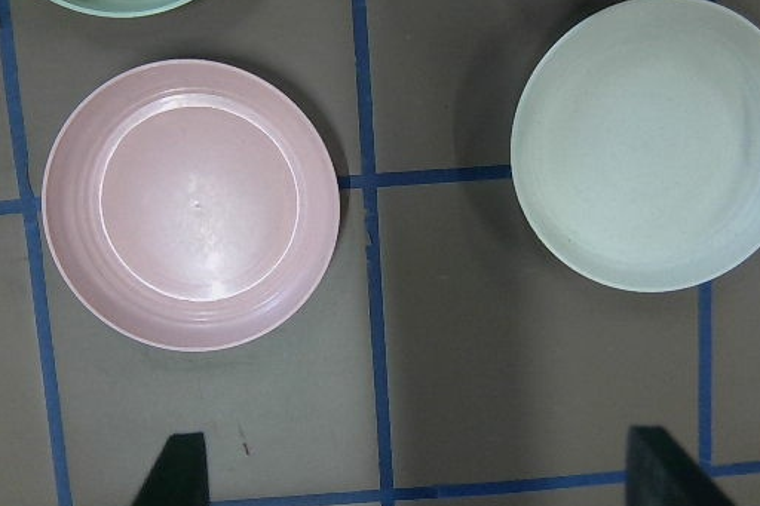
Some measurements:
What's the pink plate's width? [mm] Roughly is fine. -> 203 millimeters
